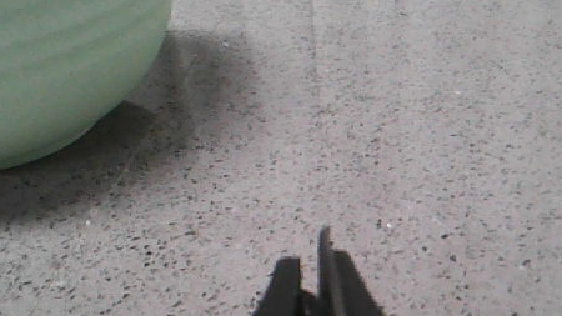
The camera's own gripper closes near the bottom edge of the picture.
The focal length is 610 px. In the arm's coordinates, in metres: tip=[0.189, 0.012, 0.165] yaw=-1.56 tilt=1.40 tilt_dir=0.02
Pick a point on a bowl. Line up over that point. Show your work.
Bowl: at (26, 18)
Where the gripper would land: below the image
Error right in the image ~ -0.095 m
Error up in the image ~ 0.116 m
Image right, in the arm's axes = (cos(yaw), sin(yaw)) = (cos(-1.56), sin(-1.56)) = (0.011, -1.000)
Image up, in the arm's axes = (-sin(yaw), cos(yaw)) = (1.000, 0.011)
Move = error right * image right + error up * image up = -0.095 * (0.011, -1.000) + 0.116 * (1.000, 0.011) = (0.115, 0.096) m
Target = tip + move = (0.189, 0.012) + (0.115, 0.096) = (0.304, 0.108) m
Distance to move = sqrt(0.115**2 + 0.096**2) = 0.150 m
Lined up before the move (within 0.02 m)? 0.150 >= 0.02, so no
